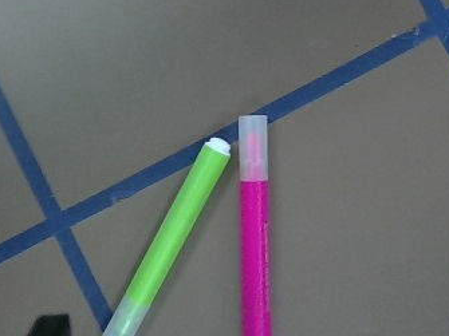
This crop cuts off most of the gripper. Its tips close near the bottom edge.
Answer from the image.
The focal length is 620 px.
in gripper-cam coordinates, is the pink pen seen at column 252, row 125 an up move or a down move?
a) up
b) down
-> a)
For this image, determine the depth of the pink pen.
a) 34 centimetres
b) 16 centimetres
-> a)
